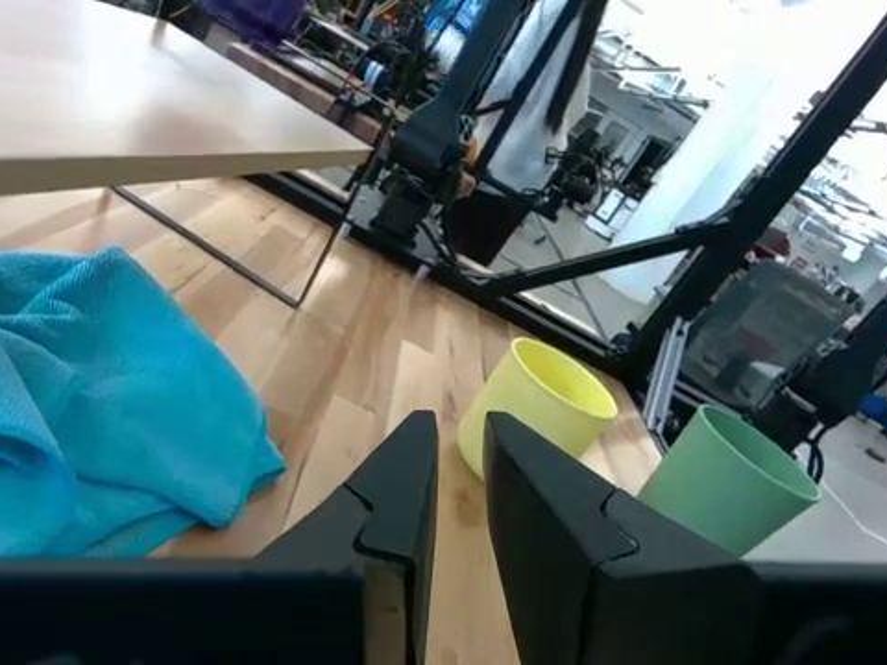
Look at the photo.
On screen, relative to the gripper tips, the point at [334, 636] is lower.
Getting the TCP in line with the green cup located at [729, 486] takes 181 millimeters right and 155 millimeters down.
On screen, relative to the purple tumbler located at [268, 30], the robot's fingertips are lower.
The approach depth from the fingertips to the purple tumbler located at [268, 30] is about 309 millimeters.
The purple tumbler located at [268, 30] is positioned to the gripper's left.
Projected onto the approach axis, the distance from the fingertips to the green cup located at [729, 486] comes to 215 millimeters.
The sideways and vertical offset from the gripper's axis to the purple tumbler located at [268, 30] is 101 millimeters left and 108 millimeters up.
